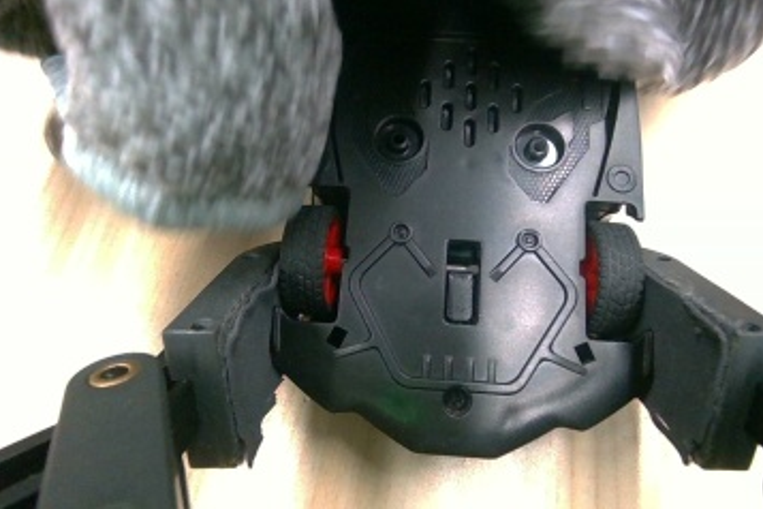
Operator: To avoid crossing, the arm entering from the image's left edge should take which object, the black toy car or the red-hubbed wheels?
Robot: the red-hubbed wheels
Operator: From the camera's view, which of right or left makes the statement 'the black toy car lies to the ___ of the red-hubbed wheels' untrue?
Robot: left
